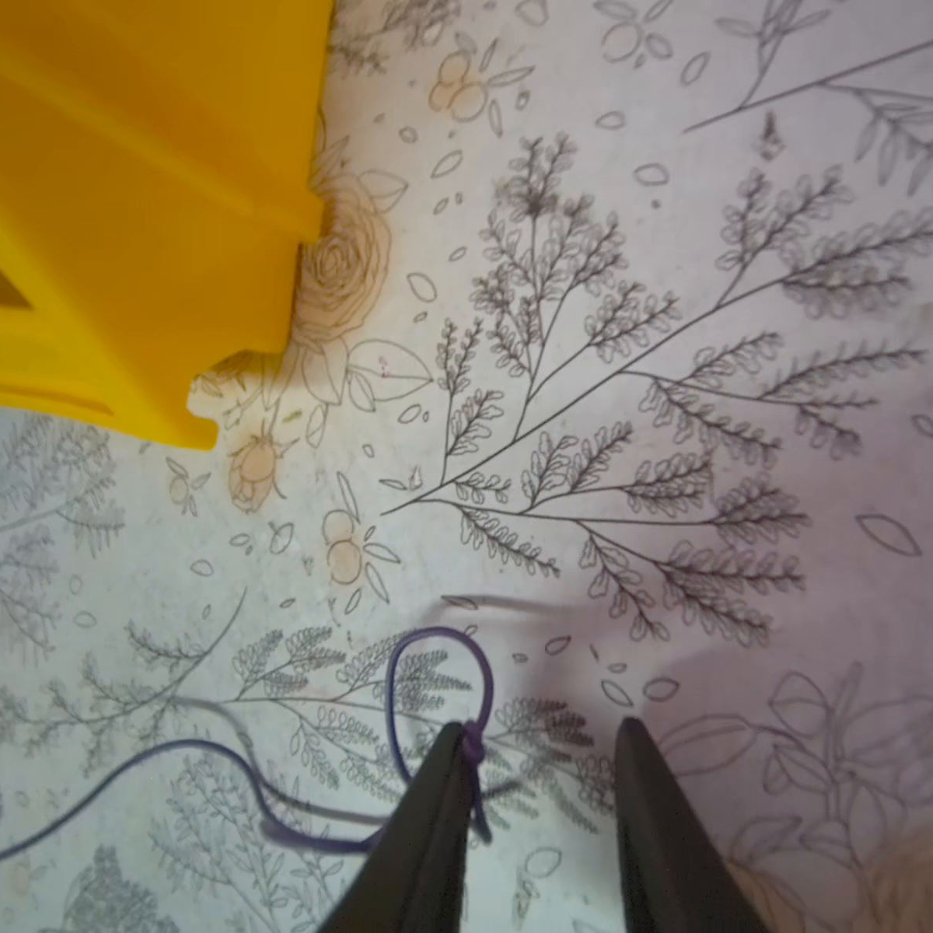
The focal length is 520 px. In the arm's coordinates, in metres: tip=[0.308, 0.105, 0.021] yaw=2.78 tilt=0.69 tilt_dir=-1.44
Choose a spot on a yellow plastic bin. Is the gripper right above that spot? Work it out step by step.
Yellow plastic bin: pixel (61, 205)
Where the gripper would land: (566, 733)
Offset right in the picture: about -0.064 m
Offset up in the picture: about 0.086 m
Picture right, in the arm's axes = (cos(yaw), sin(yaw)) = (cos(2.78), sin(2.78)) = (-0.935, 0.354)
Picture up, in the arm's axes = (-sin(yaw), cos(yaw)) = (-0.354, -0.935)
Move = offset right * picture right + offset up * picture up = -0.064 * (-0.935, 0.354) + 0.086 * (-0.354, -0.935) = (0.029, -0.103) m
Target = tip + move = (0.308, 0.105) + (0.029, -0.103) = (0.337, 0.002) m
Length of the move = sqrt(0.029^2 + (-0.103)^2) = 0.107 m
Lined up (within 0.02 m)? 0.107 >= 0.02, so no
